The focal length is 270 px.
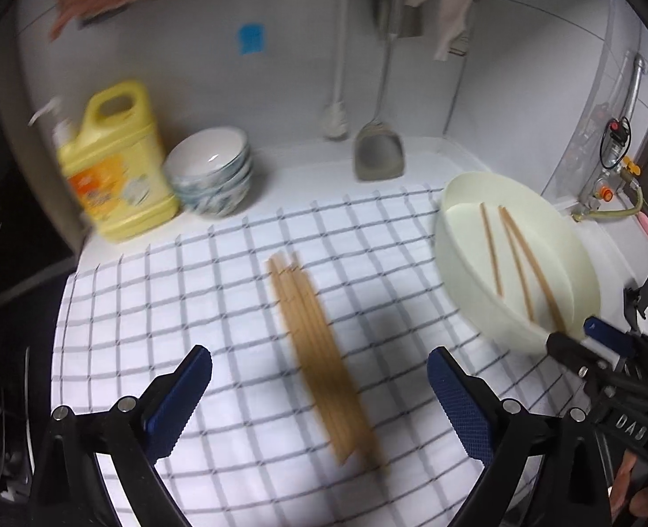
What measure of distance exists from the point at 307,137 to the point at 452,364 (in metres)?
0.43

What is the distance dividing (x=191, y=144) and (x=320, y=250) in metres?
0.24

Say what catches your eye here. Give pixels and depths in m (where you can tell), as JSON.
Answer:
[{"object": "white checked cloth", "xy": [213, 295], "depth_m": 0.289}, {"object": "cream round basin", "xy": [474, 260]}, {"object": "yellow detergent jug", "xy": [114, 167], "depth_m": 0.245}, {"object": "metal spatula", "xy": [379, 149], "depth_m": 0.393}]

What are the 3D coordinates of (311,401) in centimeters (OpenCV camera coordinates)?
(-1.1, 12.7, 22.7)

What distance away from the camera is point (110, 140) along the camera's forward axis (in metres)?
0.22

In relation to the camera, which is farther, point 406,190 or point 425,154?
point 425,154

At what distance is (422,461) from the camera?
0.627 feet

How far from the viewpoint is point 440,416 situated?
22.0cm

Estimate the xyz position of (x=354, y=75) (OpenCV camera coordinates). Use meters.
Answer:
(0.051, -0.303, 0.360)

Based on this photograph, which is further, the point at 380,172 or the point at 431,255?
the point at 380,172

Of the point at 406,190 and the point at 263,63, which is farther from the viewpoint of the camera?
the point at 406,190

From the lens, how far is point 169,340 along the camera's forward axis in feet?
0.82

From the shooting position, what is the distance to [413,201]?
0.39 metres

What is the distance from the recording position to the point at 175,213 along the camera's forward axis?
1.186ft

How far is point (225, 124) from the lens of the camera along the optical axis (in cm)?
35.6

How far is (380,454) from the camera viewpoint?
19.8cm

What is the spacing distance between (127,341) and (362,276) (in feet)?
0.95

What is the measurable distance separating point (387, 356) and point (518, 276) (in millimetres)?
225
